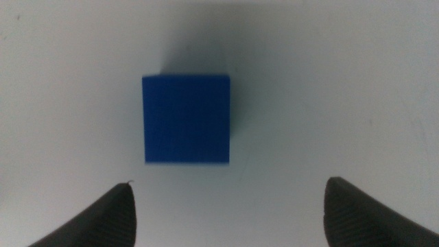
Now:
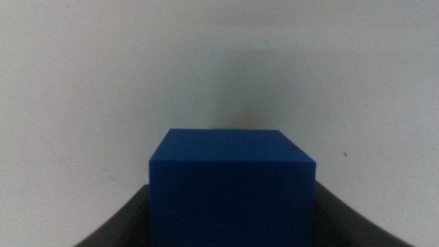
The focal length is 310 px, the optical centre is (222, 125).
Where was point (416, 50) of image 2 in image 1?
out of view
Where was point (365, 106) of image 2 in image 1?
out of view
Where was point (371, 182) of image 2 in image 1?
out of view
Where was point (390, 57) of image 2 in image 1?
out of view
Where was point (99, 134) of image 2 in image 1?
out of view
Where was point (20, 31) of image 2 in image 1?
out of view
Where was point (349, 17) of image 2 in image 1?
out of view
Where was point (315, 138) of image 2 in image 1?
out of view
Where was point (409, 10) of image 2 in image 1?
out of view
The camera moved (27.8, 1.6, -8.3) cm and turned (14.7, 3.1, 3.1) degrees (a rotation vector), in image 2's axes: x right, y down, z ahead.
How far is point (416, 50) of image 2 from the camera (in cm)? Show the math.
Same point in image 1: out of view, so can't triangulate
Estimated depth ≈ 33.3 cm
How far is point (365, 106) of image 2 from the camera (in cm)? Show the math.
Same point in image 1: out of view, so can't triangulate
Estimated depth ≈ 32.5 cm
